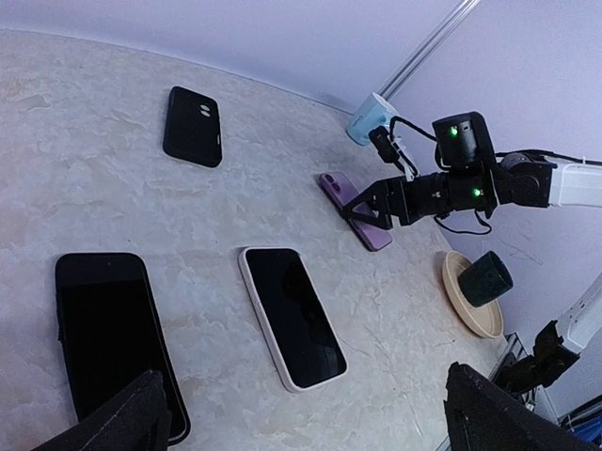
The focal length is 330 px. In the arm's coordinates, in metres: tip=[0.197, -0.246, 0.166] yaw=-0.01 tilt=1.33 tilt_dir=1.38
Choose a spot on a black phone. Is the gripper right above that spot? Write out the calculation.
Black phone: pixel (109, 324)
Where the gripper would land: (174, 439)
Error right in the image ≈ -0.063 m
Error up in the image ≈ 0.066 m
Image right, in the arm's axes = (cos(yaw), sin(yaw)) = (cos(-0.01), sin(-0.01)) = (1.000, -0.010)
Image up, in the arm's axes = (-sin(yaw), cos(yaw)) = (0.010, 1.000)
Move = error right · image right + error up · image up = -0.063 · (1.000, -0.010) + 0.066 · (0.010, 1.000) = (-0.062, 0.067) m
Goal = tip + move = (0.197, -0.246) + (-0.062, 0.067) = (0.135, -0.179) m
Length of the move = √((-0.062)² + 0.067²) = 0.091 m
Lined up (within 0.02 m)? 0.091 ≥ 0.02, so no
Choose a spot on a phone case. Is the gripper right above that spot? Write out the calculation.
Phone case: pixel (273, 345)
Where the gripper would land: (174, 439)
Error right in the image ≈ 0.074 m
Error up in the image ≈ 0.099 m
Image right, in the arm's axes = (cos(yaw), sin(yaw)) = (cos(-0.01), sin(-0.01)) = (1.000, -0.010)
Image up, in the arm's axes = (-sin(yaw), cos(yaw)) = (0.010, 1.000)
Move = error right · image right + error up · image up = 0.074 · (1.000, -0.010) + 0.099 · (0.010, 1.000) = (0.075, 0.098) m
Goal = tip + move = (0.197, -0.246) + (0.075, 0.098) = (0.272, -0.148) m
Length of the move = √(0.075² + 0.098²) = 0.123 m
Lined up (within 0.02 m)? 0.123 ≥ 0.02, so no
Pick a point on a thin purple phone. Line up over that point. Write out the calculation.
Thin purple phone: pixel (337, 187)
Where the gripper would land: (174, 439)
Error right in the image ≈ 0.166 m
Error up in the image ≈ 0.385 m
Image right, in the arm's axes = (cos(yaw), sin(yaw)) = (cos(-0.01), sin(-0.01)) = (1.000, -0.010)
Image up, in the arm's axes = (-sin(yaw), cos(yaw)) = (0.010, 1.000)
Move = error right · image right + error up · image up = 0.166 · (1.000, -0.010) + 0.385 · (0.010, 1.000) = (0.170, 0.383) m
Goal = tip + move = (0.197, -0.246) + (0.170, 0.383) = (0.367, 0.137) m
Length of the move = √(0.170² + 0.383²) = 0.419 m
Already lined up (within 0.02 m)? 0.419 ≥ 0.02, so no
